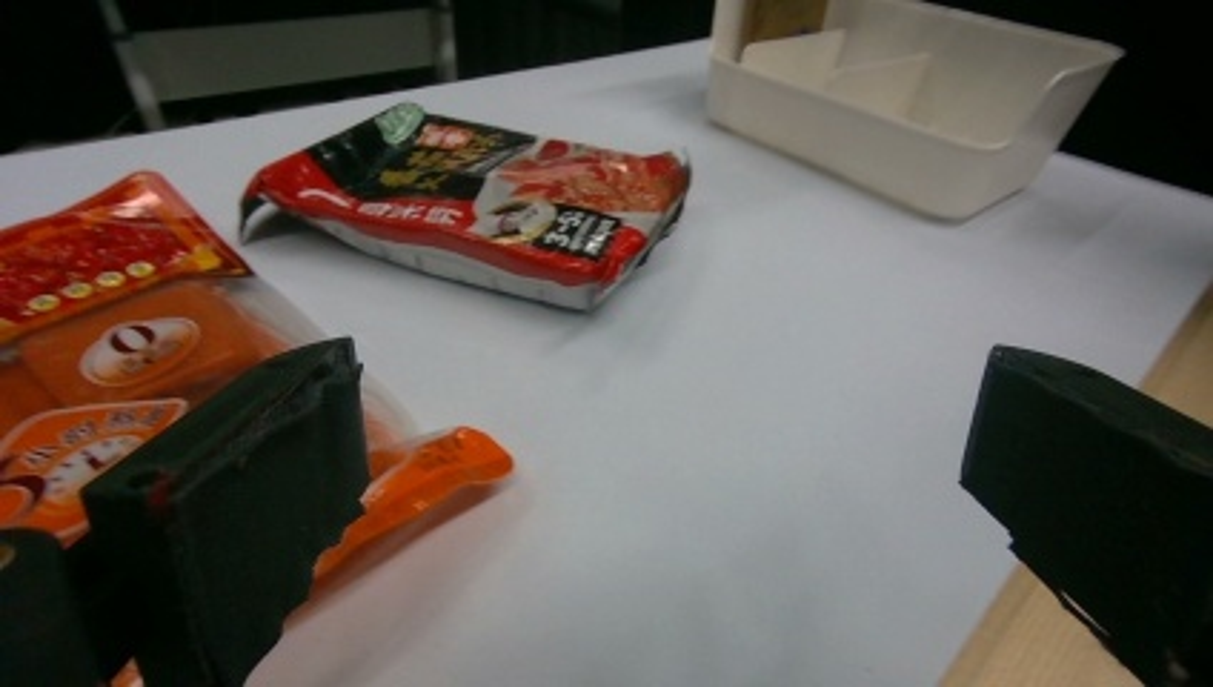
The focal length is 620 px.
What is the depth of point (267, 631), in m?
0.066
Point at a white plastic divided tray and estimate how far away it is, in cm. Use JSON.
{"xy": [928, 95], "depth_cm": 46.4}
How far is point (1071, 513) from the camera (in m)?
0.073
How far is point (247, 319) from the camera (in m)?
0.239
